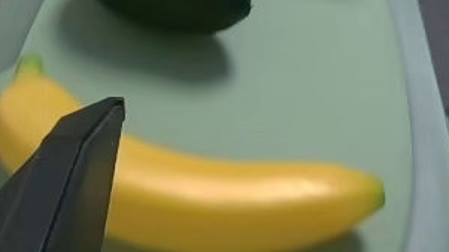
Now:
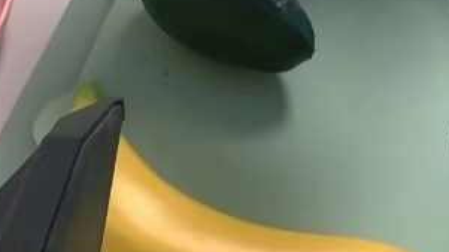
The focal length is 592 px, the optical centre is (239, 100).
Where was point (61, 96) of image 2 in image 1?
[2, 74]
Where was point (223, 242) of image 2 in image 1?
[176, 171]
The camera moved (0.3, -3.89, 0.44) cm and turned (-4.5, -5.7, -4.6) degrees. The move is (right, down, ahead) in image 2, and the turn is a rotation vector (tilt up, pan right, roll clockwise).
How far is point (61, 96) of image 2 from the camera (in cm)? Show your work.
Match in image 1: (2, 74)
Lens distortion: small
Corrected for the turn = (2, 74) rotated by (4.5, 5.7, 4.6) degrees = (71, 13)
Disparity in y = 13 - 96 = -83 px
Pixels from centre = 13 - 100 = -87 px
Depth = (focal length * move down - pixels from centre * move ahead) / disparity = (592 * (-3.89) - (-87) * 0.44) / (-83) = (-2302.88 - (-38.28)) / (-83) = -2264.6 / (-83) = 27.3 cm
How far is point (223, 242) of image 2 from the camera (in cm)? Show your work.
Match in image 1: (176, 171)
Lens distortion: small
Corrected for the turn = (176, 171) rotated by (4.5, 5.7, 4.6) degrees = (232, 121)
Disparity in y = 121 - 242 = -121 px
Pixels from centre = 121 - 100 = 21 px
Depth = (focal length * move down - pixels from centre * move ahead) / disparity = (592 * (-3.89) - 21 * 0.44) / (-121) = (-2302.88 - 9.24) / (-121) = -2312.12 / (-121) = 19.1 cm
